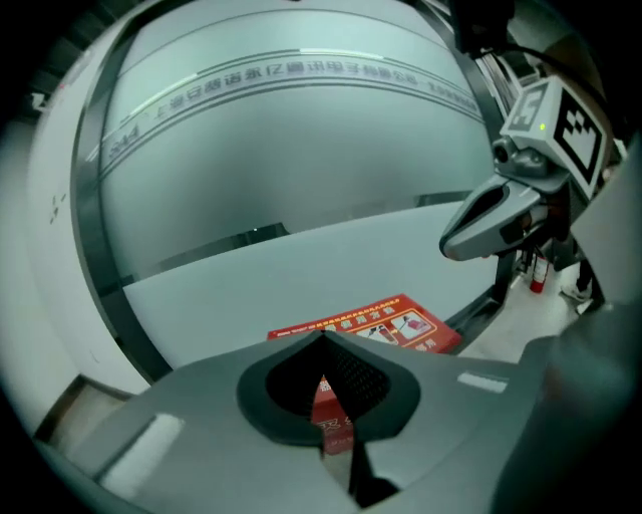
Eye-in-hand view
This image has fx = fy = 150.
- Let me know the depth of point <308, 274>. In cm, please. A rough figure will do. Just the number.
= 41
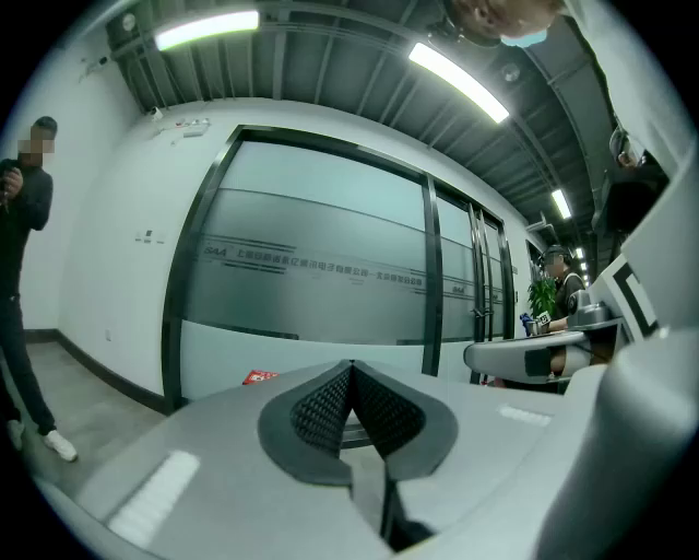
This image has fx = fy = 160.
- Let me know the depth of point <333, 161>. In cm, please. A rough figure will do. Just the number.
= 135
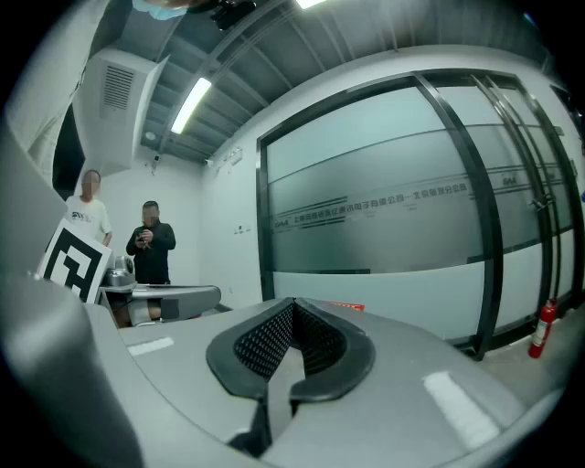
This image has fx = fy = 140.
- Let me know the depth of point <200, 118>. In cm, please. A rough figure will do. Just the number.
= 172
